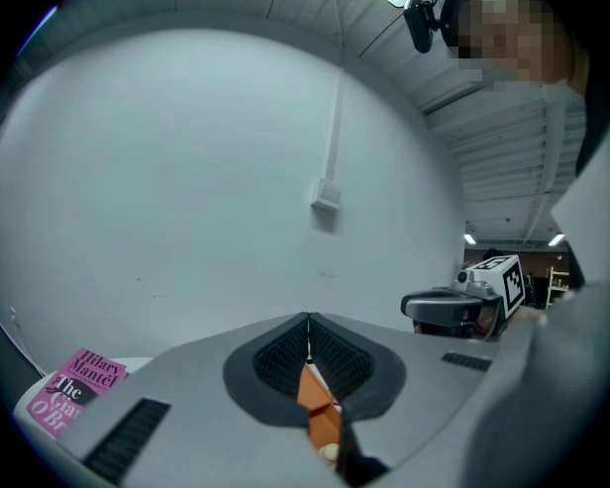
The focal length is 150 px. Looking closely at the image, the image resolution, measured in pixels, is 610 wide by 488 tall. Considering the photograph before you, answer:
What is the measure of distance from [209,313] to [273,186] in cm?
42.4

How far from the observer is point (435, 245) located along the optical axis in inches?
34.02

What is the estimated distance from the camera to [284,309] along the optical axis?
45.5 cm

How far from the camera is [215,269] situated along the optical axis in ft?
1.23

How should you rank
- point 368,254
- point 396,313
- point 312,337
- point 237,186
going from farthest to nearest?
point 396,313, point 368,254, point 237,186, point 312,337

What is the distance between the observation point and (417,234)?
2.453ft

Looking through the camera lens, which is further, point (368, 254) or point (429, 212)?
point (429, 212)

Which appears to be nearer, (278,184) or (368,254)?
(278,184)

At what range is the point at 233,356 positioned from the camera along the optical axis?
0.05 metres

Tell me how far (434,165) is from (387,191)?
0.79m

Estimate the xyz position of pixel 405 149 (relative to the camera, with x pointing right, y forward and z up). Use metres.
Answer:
(0.614, 0.718, 0.570)

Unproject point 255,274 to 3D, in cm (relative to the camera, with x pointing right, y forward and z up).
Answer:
(-14.3, 42.0, -9.0)

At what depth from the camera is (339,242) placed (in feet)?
1.74

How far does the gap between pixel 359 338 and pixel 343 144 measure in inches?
26.11

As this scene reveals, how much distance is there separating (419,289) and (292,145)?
1.03 metres

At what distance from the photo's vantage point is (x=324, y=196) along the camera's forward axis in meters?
0.45

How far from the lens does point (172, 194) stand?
0.32 m

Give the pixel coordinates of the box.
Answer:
(316, 400)
